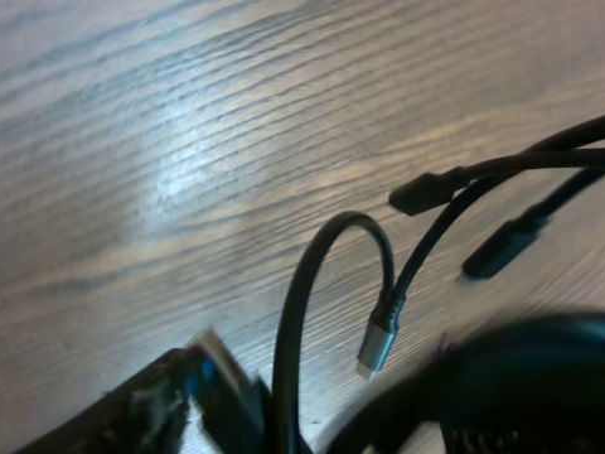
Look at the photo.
- Give the depth of the spot at pixel [439, 76] relative to the camera. I need it in cm. Just the number.
= 29.2
- Estimate the distance from the camera to the spot at pixel [272, 186]. I need it in cm. Just the number.
= 25.2
- Would you say the spot at pixel [419, 134] sits under 10 cm away from the camera?
= No.
